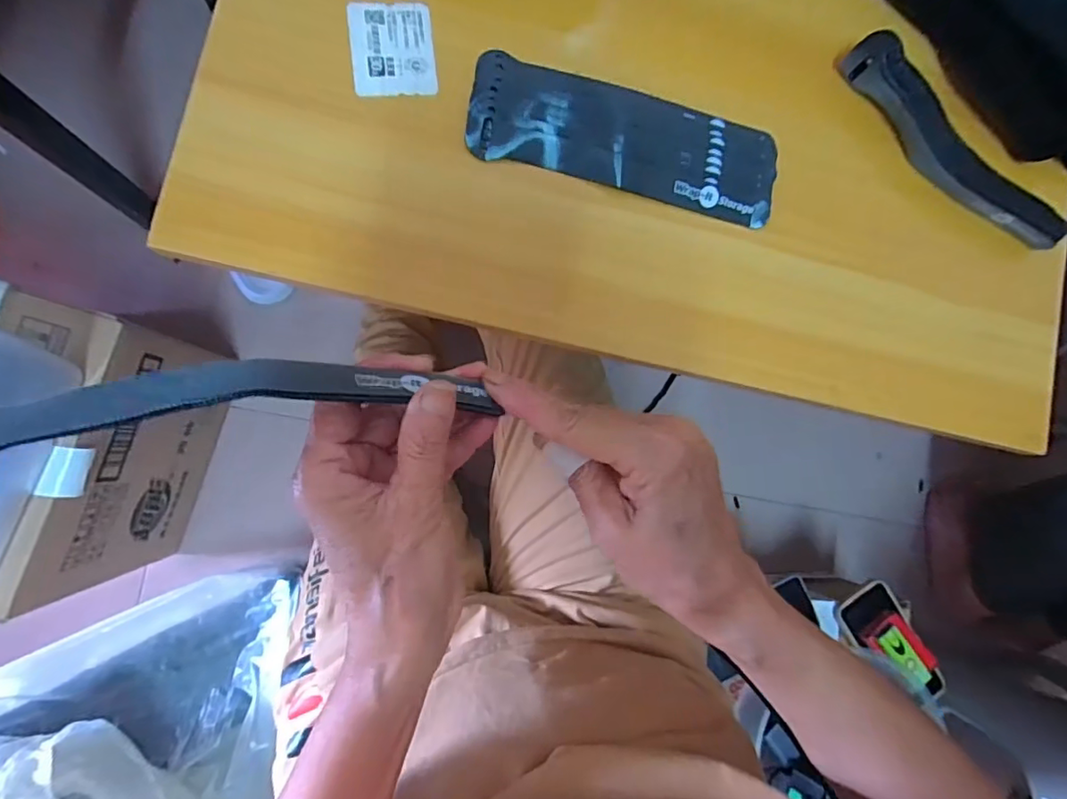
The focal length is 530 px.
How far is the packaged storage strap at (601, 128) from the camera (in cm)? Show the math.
Edges: (470, 100), (776, 177)
Real size ≈ 20.2 cm
Size in the image = √((776 - 470)² + (177 - 100)²) = 316 px
Distance = focal length · real size / size in the image = 530 · 20.2 / 316 = 33.9 cm
